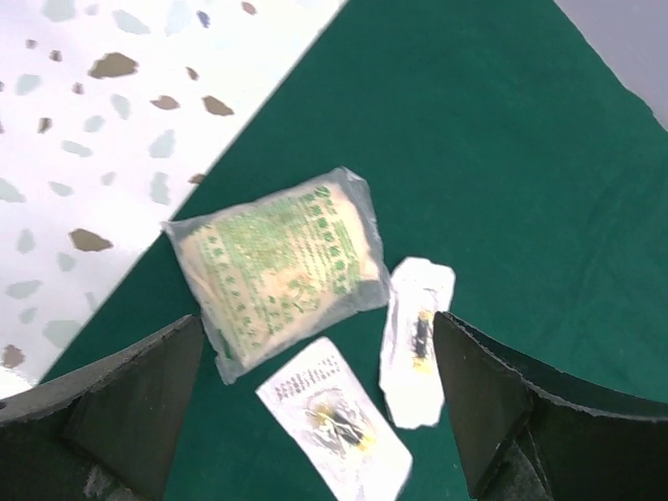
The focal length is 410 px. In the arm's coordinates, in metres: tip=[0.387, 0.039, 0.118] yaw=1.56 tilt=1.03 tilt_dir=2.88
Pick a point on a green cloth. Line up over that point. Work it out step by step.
Green cloth: at (514, 166)
Where the gripper would land: (267, 317)
Error right in the picture ≈ 0.211 m
Error up in the picture ≈ 0.122 m
Picture right, in the arm's axes = (cos(yaw), sin(yaw)) = (cos(1.56), sin(1.56)) = (0.011, 1.000)
Picture up, in the arm's axes = (-sin(yaw), cos(yaw)) = (-1.000, 0.011)
Move = error right × picture right + error up × picture up = 0.211 × (0.011, 1.000) + 0.122 × (-1.000, 0.011) = (-0.120, 0.212) m
New position = tip + move = (0.387, 0.039) + (-0.120, 0.212) = (0.267, 0.251) m
Length of the move = √((-0.120)² + 0.212²) = 0.244 m
Lined up before the move (within 0.02 m)? 0.244 ≥ 0.02, so no
